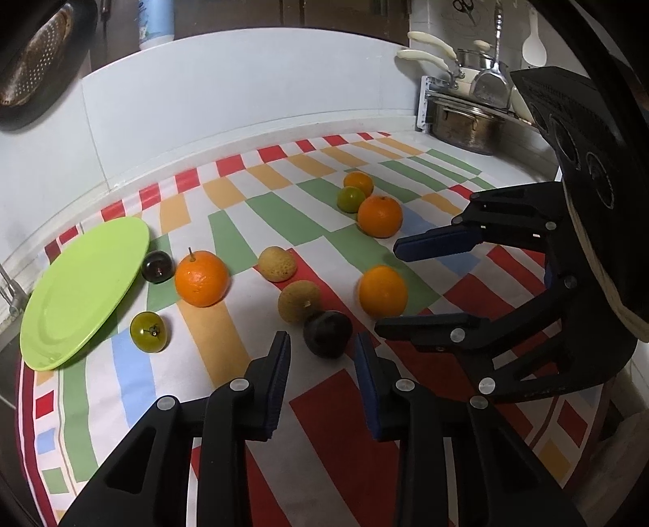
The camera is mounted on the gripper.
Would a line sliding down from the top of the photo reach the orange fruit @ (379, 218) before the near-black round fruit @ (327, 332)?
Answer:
yes
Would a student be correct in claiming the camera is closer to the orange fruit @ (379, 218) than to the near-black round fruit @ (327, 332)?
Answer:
no
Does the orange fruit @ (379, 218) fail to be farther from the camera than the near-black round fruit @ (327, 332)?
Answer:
no
